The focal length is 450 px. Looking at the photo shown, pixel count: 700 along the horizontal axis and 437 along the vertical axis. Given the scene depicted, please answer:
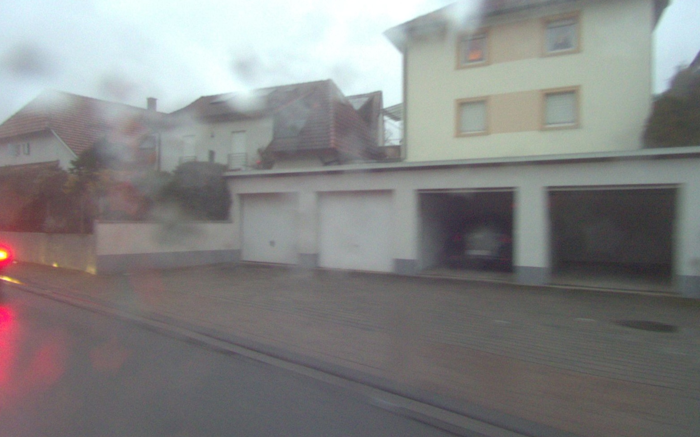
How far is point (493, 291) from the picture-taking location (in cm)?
933

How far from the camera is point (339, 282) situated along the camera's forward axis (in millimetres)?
10520

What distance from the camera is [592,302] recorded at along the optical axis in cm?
816

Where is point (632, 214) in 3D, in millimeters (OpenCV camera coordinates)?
(8640, -119, 14151)

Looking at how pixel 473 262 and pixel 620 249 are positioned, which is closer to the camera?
pixel 473 262

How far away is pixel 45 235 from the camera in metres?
13.5

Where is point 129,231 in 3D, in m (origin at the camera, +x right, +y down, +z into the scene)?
(-5.85, 0.33, 11.63)

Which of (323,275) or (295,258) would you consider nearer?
(323,275)

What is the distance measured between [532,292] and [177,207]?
30.5ft

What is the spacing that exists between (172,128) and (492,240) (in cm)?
1960

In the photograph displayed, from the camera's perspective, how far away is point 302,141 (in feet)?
70.4

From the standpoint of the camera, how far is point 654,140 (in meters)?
14.5

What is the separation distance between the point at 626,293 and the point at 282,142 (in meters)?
16.4

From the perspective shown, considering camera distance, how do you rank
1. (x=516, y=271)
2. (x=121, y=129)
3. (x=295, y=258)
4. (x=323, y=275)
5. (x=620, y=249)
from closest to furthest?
(x=516, y=271) < (x=323, y=275) < (x=295, y=258) < (x=620, y=249) < (x=121, y=129)

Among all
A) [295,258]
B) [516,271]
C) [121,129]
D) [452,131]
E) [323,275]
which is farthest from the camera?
[121,129]

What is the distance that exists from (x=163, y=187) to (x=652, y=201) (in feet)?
47.4

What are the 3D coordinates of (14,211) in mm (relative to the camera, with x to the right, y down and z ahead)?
(-11523, -240, 14873)

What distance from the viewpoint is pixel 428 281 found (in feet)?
35.4

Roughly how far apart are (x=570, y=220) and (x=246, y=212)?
409 inches

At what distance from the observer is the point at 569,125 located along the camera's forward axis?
58.1ft

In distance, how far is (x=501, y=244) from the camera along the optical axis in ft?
37.5

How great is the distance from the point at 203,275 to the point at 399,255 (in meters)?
5.08
